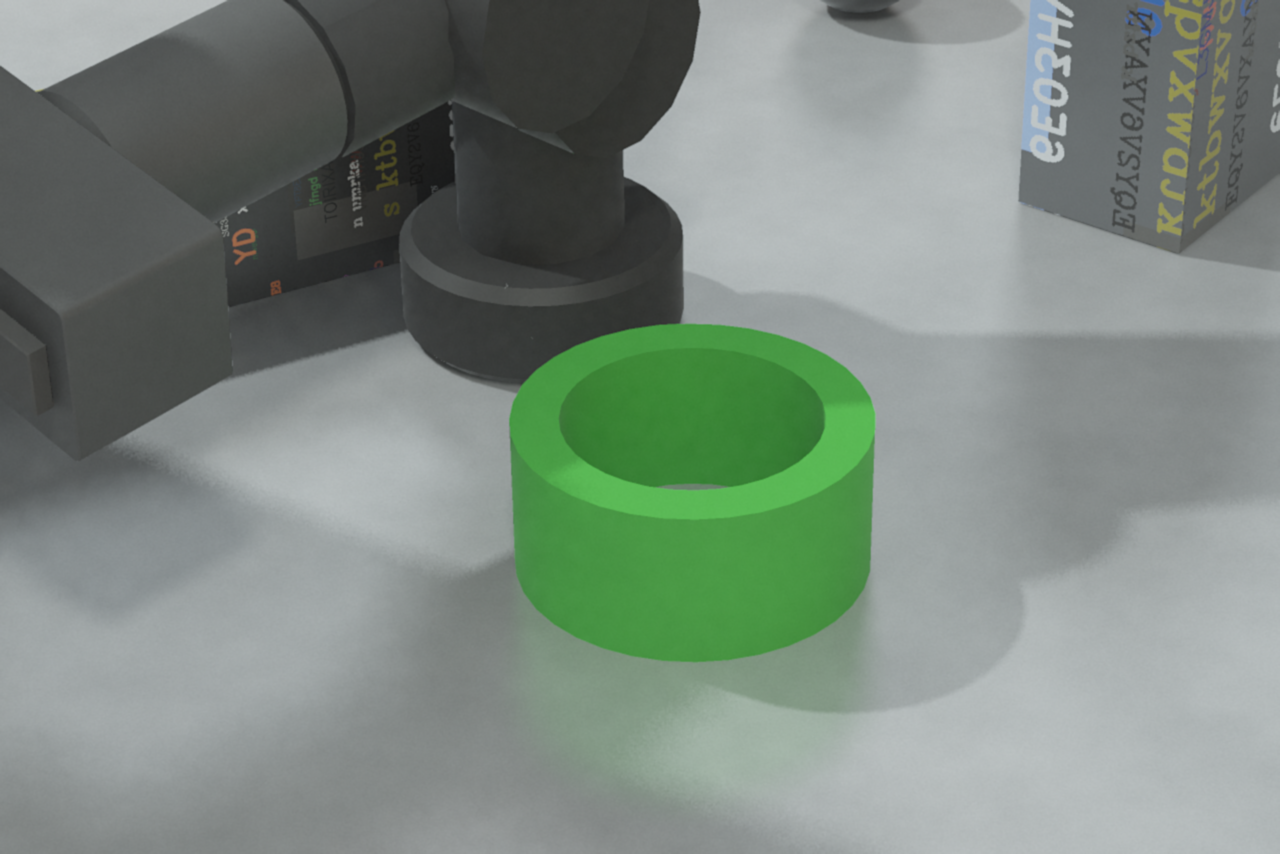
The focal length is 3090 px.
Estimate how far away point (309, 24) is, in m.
0.856
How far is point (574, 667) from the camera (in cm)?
85.7
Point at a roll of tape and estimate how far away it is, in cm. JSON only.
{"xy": [692, 543], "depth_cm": 83.7}
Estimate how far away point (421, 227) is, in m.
1.001
